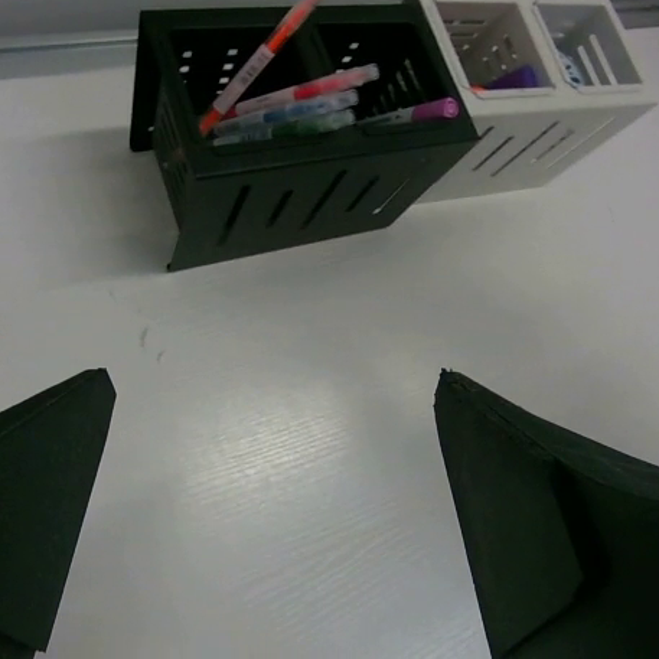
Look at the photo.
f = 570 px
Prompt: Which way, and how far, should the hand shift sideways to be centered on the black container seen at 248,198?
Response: 1.8 centimeters left

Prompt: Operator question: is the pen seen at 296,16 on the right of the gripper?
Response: yes

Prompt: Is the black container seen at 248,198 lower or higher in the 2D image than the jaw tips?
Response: higher

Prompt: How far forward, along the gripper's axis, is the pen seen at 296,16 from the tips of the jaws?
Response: roughly 25.2 centimeters

